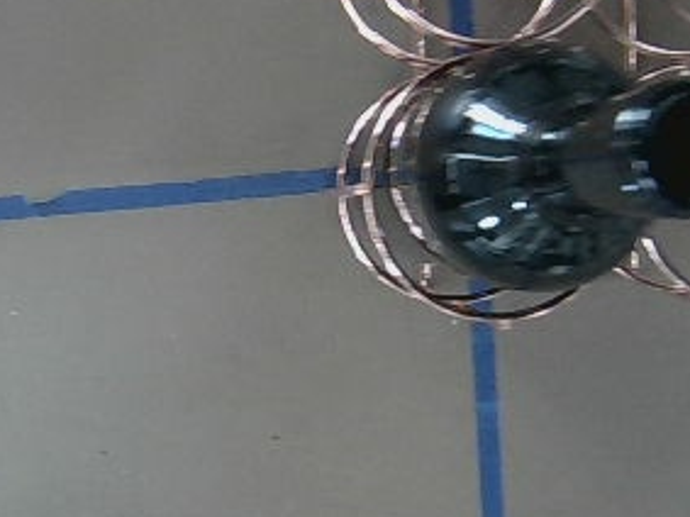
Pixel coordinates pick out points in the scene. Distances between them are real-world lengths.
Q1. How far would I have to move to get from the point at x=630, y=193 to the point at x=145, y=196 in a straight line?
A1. 27.3 centimeters

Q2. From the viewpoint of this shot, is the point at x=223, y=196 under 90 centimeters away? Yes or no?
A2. Yes

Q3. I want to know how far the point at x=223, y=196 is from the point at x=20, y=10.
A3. 11.4 centimeters

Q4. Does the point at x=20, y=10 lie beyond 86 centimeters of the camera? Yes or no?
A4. No

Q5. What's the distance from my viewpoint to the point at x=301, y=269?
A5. 48.3 centimeters

